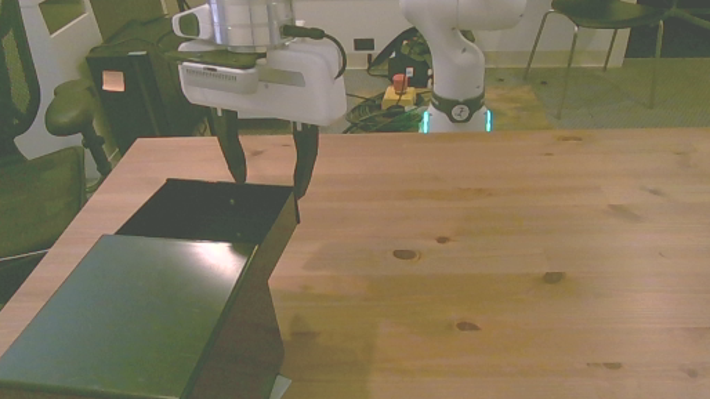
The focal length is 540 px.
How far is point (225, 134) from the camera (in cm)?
62.2
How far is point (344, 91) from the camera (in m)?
0.56
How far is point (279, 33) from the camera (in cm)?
53.3
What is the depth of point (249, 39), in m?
0.52
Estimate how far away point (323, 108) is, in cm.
53.8
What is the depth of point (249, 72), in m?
0.57
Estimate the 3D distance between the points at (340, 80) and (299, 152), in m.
0.09
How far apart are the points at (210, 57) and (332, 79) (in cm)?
14.7
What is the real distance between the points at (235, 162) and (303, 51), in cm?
18.0
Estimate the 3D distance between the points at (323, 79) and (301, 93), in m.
0.03
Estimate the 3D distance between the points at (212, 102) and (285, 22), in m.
0.14
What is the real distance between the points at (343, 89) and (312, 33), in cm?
6.2
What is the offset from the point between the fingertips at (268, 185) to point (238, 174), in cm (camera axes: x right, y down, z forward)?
-3.8, -1.3, 0.7
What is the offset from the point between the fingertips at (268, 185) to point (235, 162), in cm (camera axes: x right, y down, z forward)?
-3.9, -2.8, -0.2
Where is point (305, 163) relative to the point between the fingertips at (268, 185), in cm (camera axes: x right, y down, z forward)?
4.9, -2.5, -3.9
